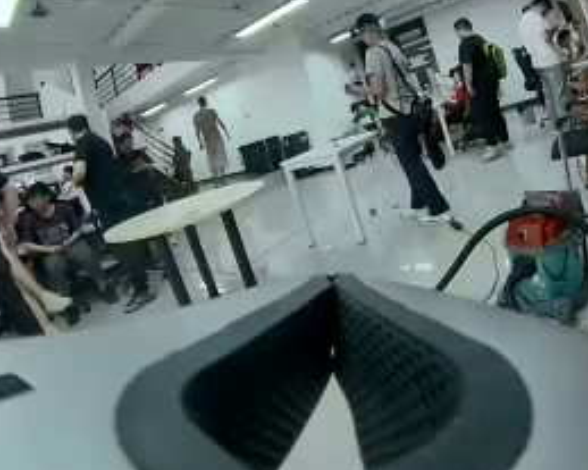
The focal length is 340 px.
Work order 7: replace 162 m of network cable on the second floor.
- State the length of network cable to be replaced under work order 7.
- 162 m
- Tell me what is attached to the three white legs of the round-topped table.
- The legs of the table with the rounded top are dark, not white.
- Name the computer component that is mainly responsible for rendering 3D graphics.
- the graphics card (GPU)
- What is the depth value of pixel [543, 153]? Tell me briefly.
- Pixel [543, 153] sits 299 centimeters from the camera.
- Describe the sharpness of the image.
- The image is rather soft and blurry, with little fine detail in the background.
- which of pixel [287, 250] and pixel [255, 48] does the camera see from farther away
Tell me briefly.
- As for pixel [287, 250] and pixel [255, 48], the farther away is pixel [255, 48].
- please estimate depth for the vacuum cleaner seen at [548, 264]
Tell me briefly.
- Looking through the camera, the vacuum cleaner seen at [548, 264] is about 114 centimeters away.
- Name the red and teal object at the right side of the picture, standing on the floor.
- a vacuum cleaner
